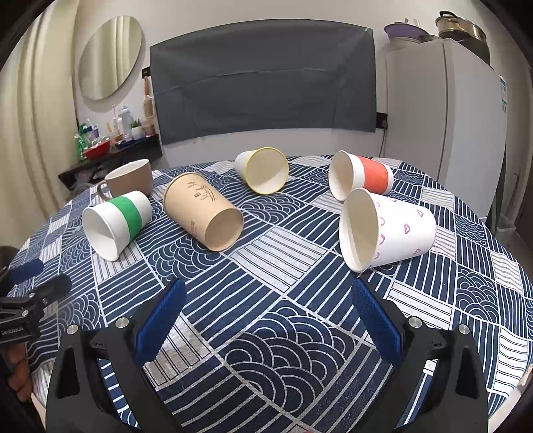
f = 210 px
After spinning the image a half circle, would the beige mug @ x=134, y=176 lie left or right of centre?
right
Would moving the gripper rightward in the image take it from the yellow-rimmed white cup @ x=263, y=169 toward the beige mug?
no
